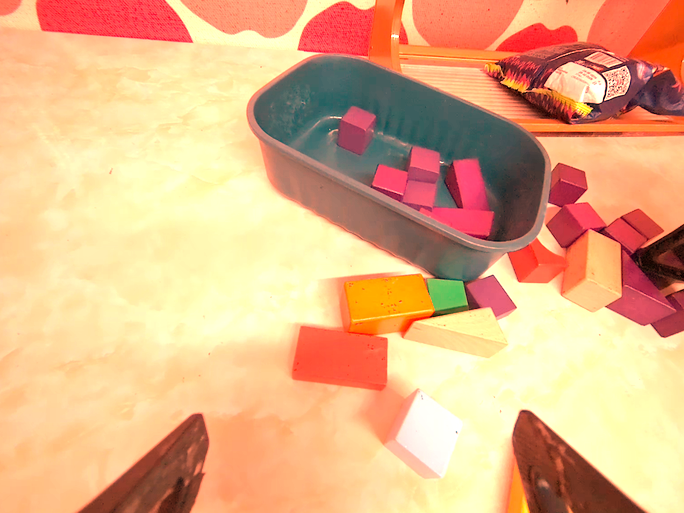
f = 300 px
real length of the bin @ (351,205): 24.1cm
